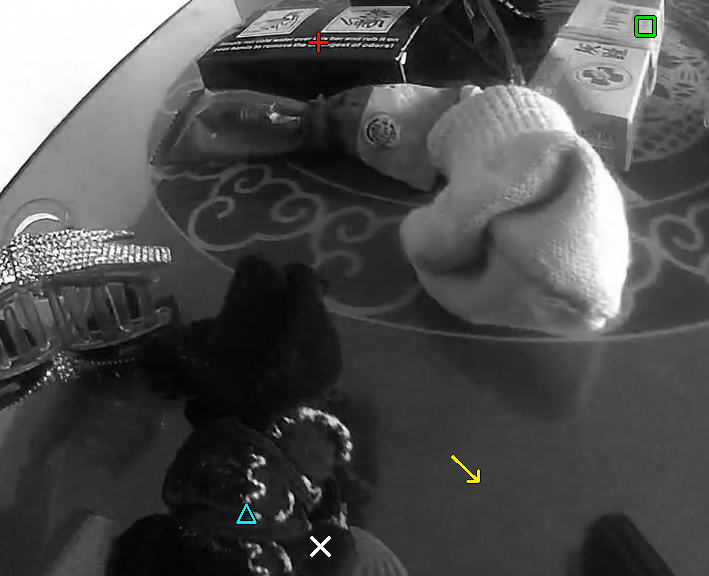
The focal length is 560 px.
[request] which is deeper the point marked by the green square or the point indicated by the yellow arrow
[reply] the point marked by the green square
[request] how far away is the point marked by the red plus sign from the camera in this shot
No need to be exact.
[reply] 24 centimeters
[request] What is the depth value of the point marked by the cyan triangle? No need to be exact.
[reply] 9 centimeters
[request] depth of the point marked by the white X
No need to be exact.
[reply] 14 centimeters
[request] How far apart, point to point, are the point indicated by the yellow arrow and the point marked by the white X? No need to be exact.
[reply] 5 centimeters
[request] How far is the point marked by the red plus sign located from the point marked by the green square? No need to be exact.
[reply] 16 centimeters
